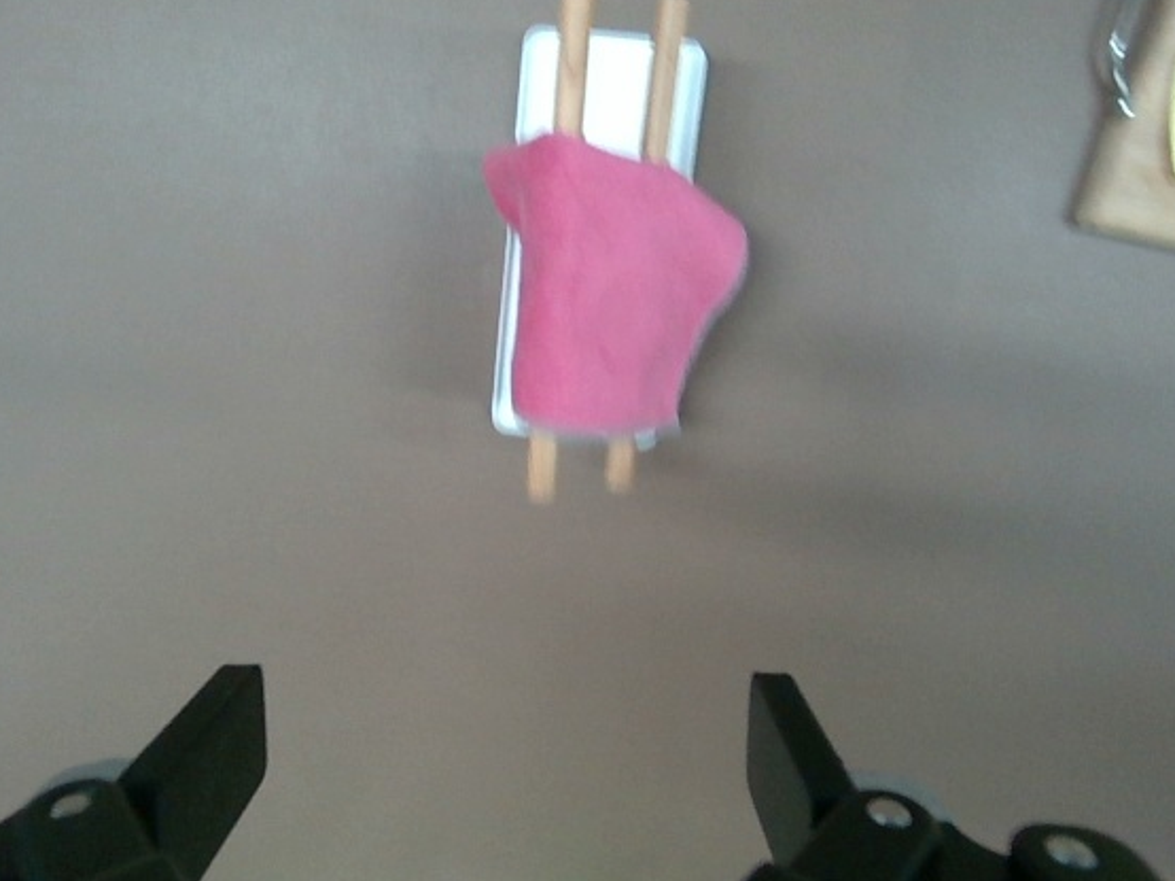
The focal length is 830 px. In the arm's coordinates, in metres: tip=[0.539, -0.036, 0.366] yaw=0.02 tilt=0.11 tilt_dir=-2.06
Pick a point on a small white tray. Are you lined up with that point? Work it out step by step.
Small white tray: pixel (622, 54)
Where the gripper would land: (566, 436)
Error right in the picture: about 0.032 m
Error up in the picture: about 0.201 m
Picture right, in the arm's axes = (cos(yaw), sin(yaw)) = (cos(0.02), sin(0.02)) = (1.000, 0.020)
Picture up, in the arm's axes = (-sin(yaw), cos(yaw)) = (-0.020, 1.000)
Move = error right * picture right + error up * picture up = 0.032 * (1.000, 0.020) + 0.201 * (-0.020, 1.000) = (0.028, 0.202) m
Goal = tip + move = (0.539, -0.036) + (0.028, 0.202) = (0.567, 0.166) m
Length of the move = sqrt(0.028^2 + 0.202^2) = 0.204 m
Lined up (within 0.02 m)? 0.204 >= 0.02, so no
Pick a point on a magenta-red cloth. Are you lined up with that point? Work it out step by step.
Magenta-red cloth: pixel (630, 260)
Where the gripper would land: (566, 436)
Error right in the picture: about 0.032 m
Error up in the picture: about 0.084 m
Picture right, in the arm's axes = (cos(yaw), sin(yaw)) = (cos(0.02), sin(0.02)) = (1.000, 0.020)
Picture up, in the arm's axes = (-sin(yaw), cos(yaw)) = (-0.020, 1.000)
Move = error right * picture right + error up * picture up = 0.032 * (1.000, 0.020) + 0.084 * (-0.020, 1.000) = (0.030, 0.085) m
Goal = tip + move = (0.539, -0.036) + (0.030, 0.085) = (0.569, 0.049) m
Length of the move = sqrt(0.030^2 + 0.085^2) = 0.090 m
Lined up (within 0.02 m)? 0.090 >= 0.02, so no
